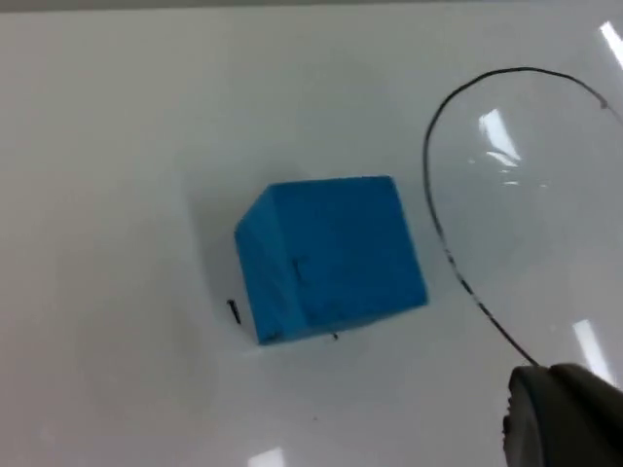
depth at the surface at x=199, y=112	26.1 cm
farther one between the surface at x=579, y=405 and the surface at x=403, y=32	the surface at x=403, y=32
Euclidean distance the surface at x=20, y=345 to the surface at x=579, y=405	18.0 cm
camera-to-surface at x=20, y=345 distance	20.6 cm
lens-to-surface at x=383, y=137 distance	29.8 cm
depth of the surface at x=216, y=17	28.0 cm
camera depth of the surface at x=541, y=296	30.7 cm
